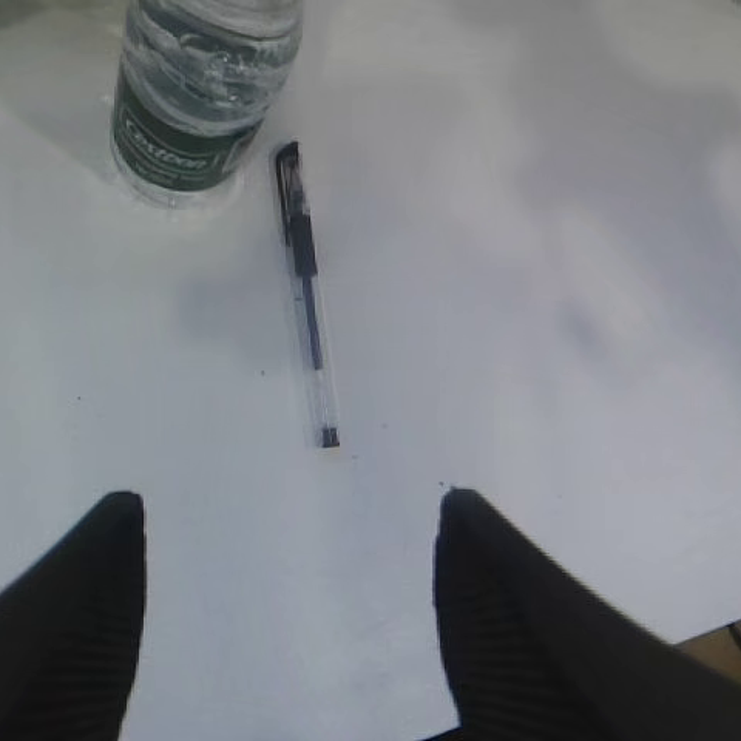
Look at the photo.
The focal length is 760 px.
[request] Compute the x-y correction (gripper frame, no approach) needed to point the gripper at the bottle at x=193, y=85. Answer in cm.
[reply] left by 3.2, then up by 6.2
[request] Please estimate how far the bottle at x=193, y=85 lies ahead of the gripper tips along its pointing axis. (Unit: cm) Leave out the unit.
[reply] 17.6
